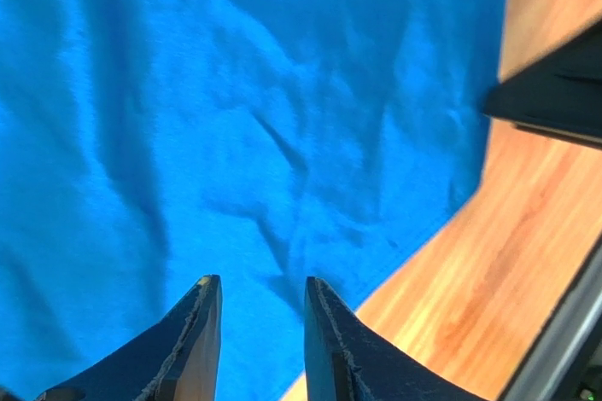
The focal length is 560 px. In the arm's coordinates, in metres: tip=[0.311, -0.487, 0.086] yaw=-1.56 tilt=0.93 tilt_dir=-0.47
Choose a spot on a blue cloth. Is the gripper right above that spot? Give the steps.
Blue cloth: pixel (69, 107)
Where the gripper would land: (162, 257)
Error right in the image ~ -0.033 m
Error up in the image ~ 0.052 m
Image right, in the arm's axes = (cos(yaw), sin(yaw)) = (cos(-1.56), sin(-1.56)) = (0.011, -1.000)
Image up, in the arm's axes = (-sin(yaw), cos(yaw)) = (1.000, 0.011)
Move = error right * image right + error up * image up = -0.033 * (0.011, -1.000) + 0.052 * (1.000, 0.011) = (0.052, 0.034) m
New position = tip + move = (0.311, -0.487) + (0.052, 0.034) = (0.363, -0.453) m
Distance to move = sqrt(0.052**2 + 0.034**2) = 0.062 m
Lined up (within 0.02 m)? 0.062 >= 0.02, so no
